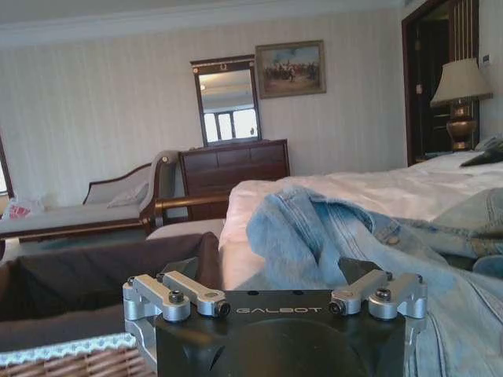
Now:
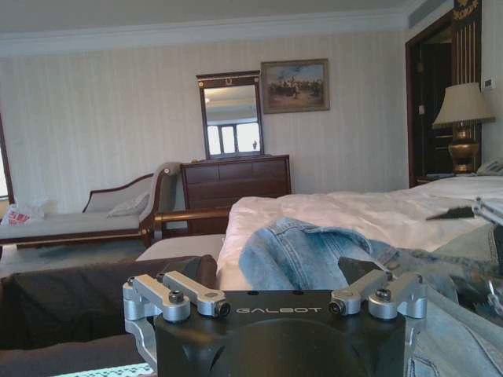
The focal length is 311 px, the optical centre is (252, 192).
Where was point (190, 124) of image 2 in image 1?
[186, 112]
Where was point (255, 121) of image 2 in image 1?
[251, 107]
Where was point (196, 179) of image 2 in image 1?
[195, 167]
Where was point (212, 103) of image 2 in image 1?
[208, 90]
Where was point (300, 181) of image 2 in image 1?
[298, 166]
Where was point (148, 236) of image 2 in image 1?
[149, 225]
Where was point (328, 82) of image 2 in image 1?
[324, 64]
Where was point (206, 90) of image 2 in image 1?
[201, 77]
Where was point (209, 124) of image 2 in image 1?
[205, 112]
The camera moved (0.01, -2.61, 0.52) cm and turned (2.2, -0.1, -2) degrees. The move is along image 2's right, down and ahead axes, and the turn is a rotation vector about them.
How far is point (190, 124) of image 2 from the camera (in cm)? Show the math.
Same point in image 1: (186, 112)
Lens distortion: small
Without the rotation = (186, 112) rotated by (-2.2, 0.1, 2) degrees = (190, 122)
Disparity in y = 122 - 124 = -2 px, too small to triangulate
Estimated depth ~ 362.4 cm
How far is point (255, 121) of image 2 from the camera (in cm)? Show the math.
Same point in image 1: (251, 107)
Lens distortion: small
Without the rotation = (251, 107) rotated by (-2.2, 0.1, 2) degrees = (254, 120)
Disparity in x = 254 - 255 = -1 px, too small to triangulate
Estimated depth ~ 364.0 cm
